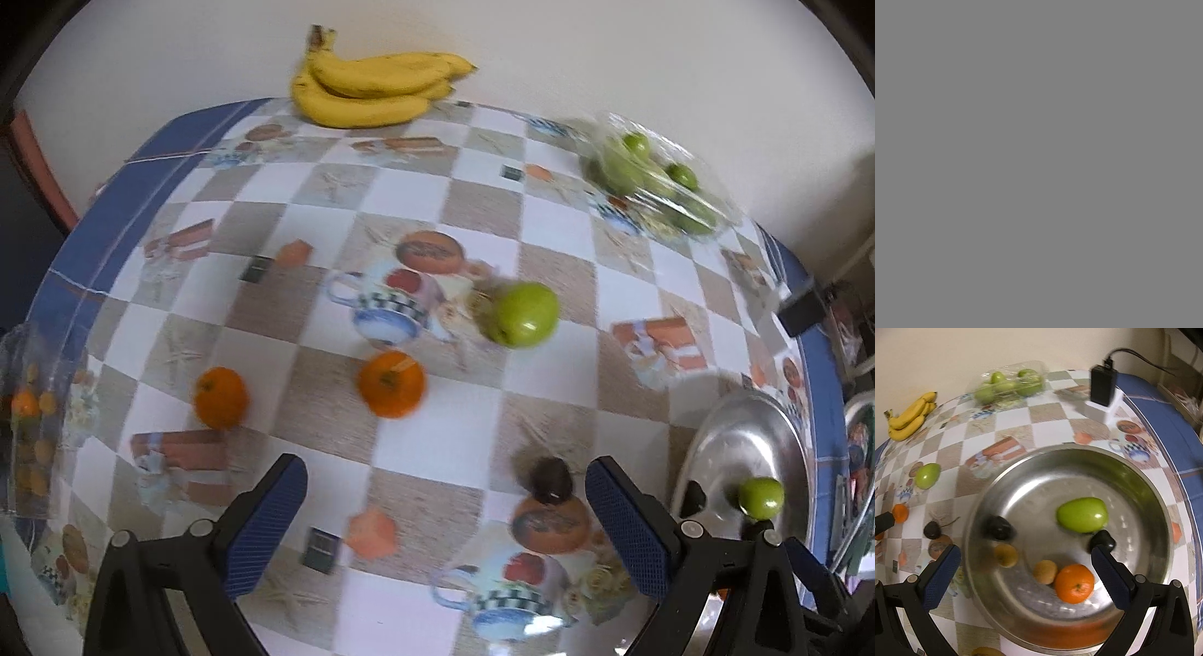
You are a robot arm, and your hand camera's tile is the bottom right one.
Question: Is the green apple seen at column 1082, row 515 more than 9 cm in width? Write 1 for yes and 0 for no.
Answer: 0

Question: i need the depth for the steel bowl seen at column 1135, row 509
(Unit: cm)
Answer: 15.4

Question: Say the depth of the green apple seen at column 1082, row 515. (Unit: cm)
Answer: 14.1

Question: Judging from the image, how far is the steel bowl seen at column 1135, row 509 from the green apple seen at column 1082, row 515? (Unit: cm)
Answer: 8.0

